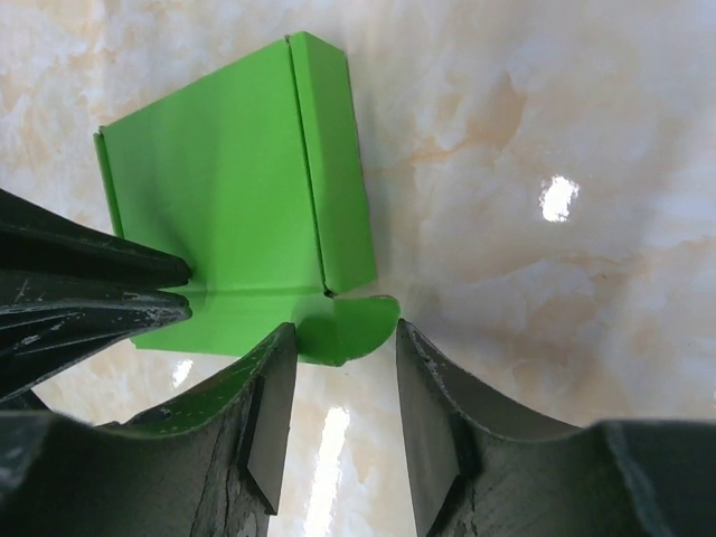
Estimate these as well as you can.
Question: how far left-right is the bright green paper box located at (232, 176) relative to the hand
Answer: 4.1cm to the left

Question: depth of the bright green paper box
Answer: 15.5cm

